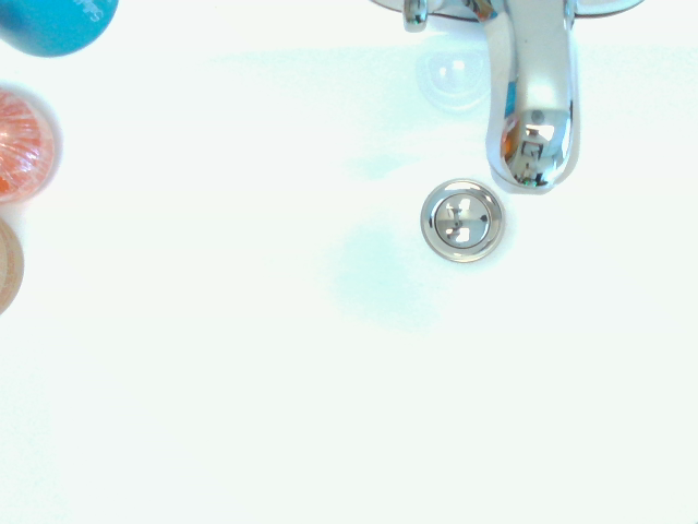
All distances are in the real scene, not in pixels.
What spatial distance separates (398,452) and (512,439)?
84 mm

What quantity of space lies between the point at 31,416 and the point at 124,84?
26.8 cm

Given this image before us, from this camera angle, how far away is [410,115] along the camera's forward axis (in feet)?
1.693

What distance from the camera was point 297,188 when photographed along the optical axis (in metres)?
0.516

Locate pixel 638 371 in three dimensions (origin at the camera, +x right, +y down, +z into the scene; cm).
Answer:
(21.0, 8.4, 48.6)

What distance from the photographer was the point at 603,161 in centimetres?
49.6

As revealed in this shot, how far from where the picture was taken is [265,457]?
49.9 centimetres

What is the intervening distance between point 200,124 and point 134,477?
0.275 meters

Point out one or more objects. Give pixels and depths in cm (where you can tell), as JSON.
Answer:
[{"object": "white basin", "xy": [382, 272], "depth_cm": 50.6}, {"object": "drain", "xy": [462, 222], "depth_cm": 49.6}, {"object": "chrome spout", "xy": [533, 97]}]

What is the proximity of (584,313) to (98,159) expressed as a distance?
0.391 metres

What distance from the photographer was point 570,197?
49.6 cm

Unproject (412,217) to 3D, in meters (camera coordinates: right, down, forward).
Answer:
(0.048, -0.029, 0.509)

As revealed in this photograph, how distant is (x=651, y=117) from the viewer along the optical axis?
0.497m

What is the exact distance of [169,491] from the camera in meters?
0.501

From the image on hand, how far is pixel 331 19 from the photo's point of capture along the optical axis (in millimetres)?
524
